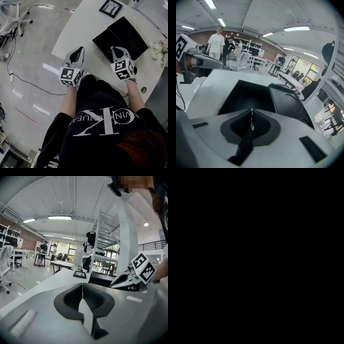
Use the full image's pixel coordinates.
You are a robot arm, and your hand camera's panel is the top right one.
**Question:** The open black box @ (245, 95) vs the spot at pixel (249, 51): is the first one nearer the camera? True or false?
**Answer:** True

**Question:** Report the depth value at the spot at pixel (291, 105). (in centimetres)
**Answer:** 14.4

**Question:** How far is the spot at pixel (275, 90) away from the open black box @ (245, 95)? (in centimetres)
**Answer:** 11.9

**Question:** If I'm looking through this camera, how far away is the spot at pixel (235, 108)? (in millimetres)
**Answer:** 146

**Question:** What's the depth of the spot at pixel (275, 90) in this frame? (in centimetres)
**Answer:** 18.2

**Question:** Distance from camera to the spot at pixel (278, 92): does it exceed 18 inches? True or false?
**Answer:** False

